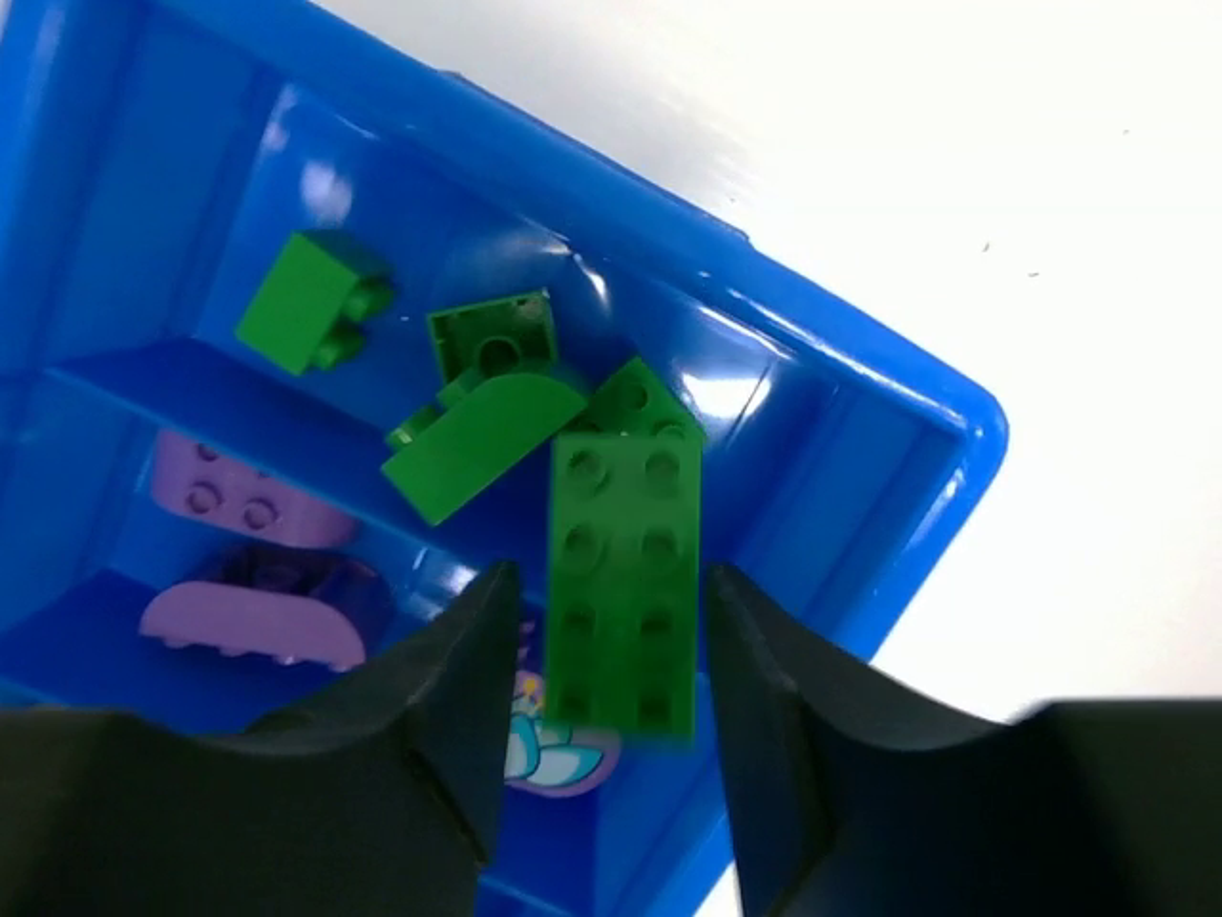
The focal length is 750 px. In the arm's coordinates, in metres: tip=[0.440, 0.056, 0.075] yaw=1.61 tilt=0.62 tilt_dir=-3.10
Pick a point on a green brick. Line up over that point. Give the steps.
Green brick: at (625, 491)
Going straight down, the gripper lands at: (611, 571)
Error right in the picture: about 0.004 m
Error up in the picture: about 0.015 m
Picture right, in the arm's axes = (cos(yaw), sin(yaw)) = (cos(1.61), sin(1.61)) = (-0.039, 0.999)
Picture up, in the arm's axes = (-sin(yaw), cos(yaw)) = (-0.999, -0.039)
Move = error right * picture right + error up * picture up = 0.004 * (-0.039, 0.999) + 0.015 * (-0.999, -0.039) = (-0.015, 0.003) m
Goal = tip + move = (0.440, 0.056) + (-0.015, 0.003) = (0.425, 0.059) m
Distance to move = sqrt((-0.015)^2 + 0.003^2) = 0.015 m
Lined up before the move (within 0.02 m)? 0.015 < 0.02, so yes
